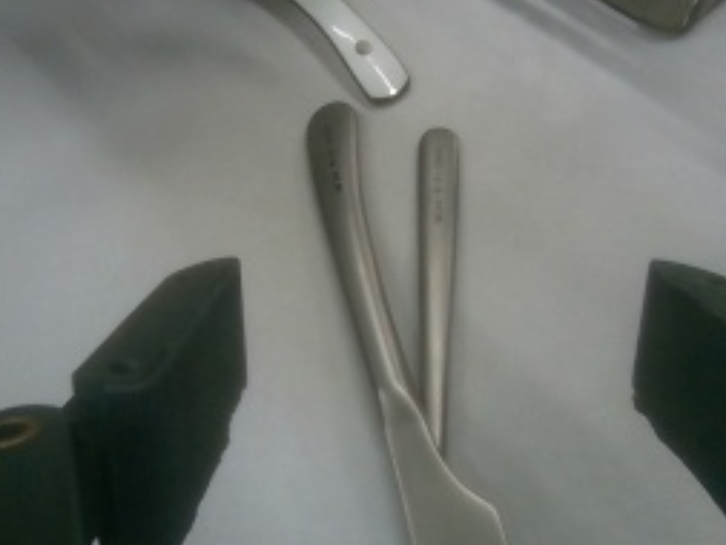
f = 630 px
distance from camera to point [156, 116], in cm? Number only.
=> 22.8
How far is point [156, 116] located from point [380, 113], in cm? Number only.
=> 8.2
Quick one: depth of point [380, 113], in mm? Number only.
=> 215
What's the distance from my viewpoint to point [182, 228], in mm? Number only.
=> 204
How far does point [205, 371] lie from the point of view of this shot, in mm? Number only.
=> 81
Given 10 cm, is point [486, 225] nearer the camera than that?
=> no
